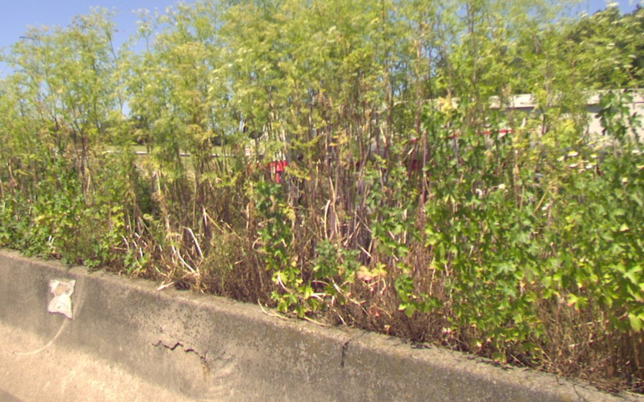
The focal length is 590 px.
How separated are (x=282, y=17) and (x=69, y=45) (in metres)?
1.94

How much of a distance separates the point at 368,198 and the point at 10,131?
348cm

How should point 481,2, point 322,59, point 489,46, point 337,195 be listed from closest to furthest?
point 481,2, point 489,46, point 322,59, point 337,195

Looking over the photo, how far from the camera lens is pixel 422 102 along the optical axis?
2958 mm

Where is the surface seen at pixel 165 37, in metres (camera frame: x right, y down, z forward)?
(-1.13, -1.15, 4.09)

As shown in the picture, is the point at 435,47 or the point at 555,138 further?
the point at 435,47

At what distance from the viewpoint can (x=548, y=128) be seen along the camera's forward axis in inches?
94.2

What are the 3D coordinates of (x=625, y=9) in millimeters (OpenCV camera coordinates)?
(1144, -711, 2313)

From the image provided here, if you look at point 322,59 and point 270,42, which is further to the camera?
point 270,42

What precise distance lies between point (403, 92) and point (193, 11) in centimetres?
218

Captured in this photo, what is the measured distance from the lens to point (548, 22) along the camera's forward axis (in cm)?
262

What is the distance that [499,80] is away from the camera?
2520 millimetres

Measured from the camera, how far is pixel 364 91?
9.31 ft

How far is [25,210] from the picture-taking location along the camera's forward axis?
416 centimetres

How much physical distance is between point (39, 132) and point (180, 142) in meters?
1.98

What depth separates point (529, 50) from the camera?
94.9 inches

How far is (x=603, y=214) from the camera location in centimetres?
251

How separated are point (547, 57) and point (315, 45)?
1069 mm

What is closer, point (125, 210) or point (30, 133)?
point (125, 210)

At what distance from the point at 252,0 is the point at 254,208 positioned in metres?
1.32

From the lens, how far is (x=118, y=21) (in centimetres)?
377

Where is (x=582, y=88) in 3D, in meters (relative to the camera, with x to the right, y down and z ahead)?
(1.06, -0.46, 2.51)

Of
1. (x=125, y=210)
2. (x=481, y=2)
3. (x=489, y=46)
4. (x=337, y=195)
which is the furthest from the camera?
(x=125, y=210)
